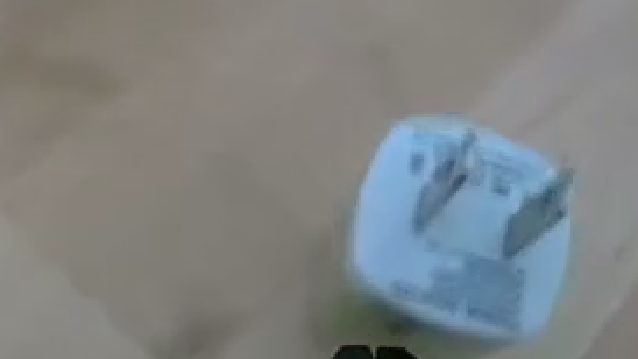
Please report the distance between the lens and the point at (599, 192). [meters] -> 0.147m
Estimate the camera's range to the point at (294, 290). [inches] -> 5.0in
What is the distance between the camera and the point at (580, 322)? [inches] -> 5.3in
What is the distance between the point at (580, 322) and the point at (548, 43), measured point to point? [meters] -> 0.059m
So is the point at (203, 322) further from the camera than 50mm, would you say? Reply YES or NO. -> YES
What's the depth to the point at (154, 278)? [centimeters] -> 12.3cm
